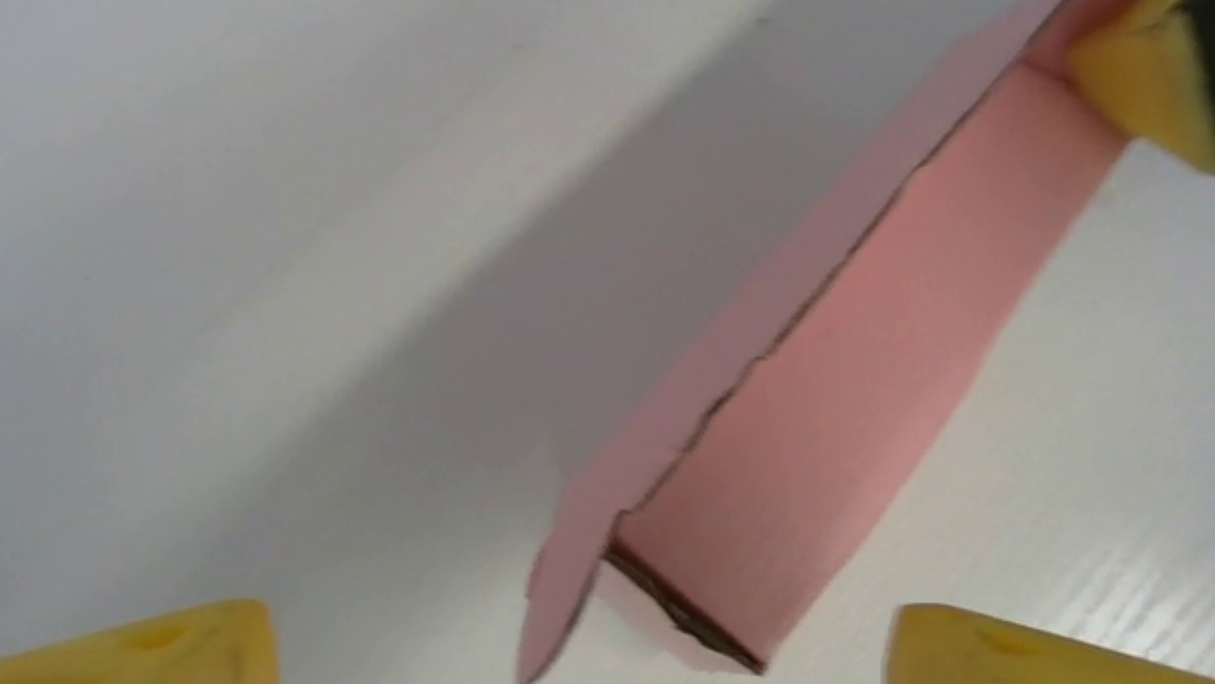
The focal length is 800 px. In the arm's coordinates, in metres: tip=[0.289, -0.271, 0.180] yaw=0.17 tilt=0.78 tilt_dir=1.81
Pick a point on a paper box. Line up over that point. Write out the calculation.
Paper box: at (921, 242)
Spot straight below the gripper: (618, 620)
Gap right in the image ≈ 0.066 m
Gap up in the image ≈ 0.074 m
Image right, in the arm's axes = (cos(yaw), sin(yaw)) = (cos(0.17), sin(0.17)) = (0.986, 0.169)
Image up, in the arm's axes = (-sin(yaw), cos(yaw)) = (-0.169, 0.986)
Move = gap right × image right + gap up × image up = 0.066 × (0.986, 0.169) + 0.074 × (-0.169, 0.986) = (0.053, 0.084) m
Goal = tip + move = (0.289, -0.271) + (0.053, 0.084) = (0.342, -0.187) m
Length of the move = √(0.053² + 0.084²) = 0.099 m
Already lined up (within 0.02 m)? 0.099 ≥ 0.02, so no
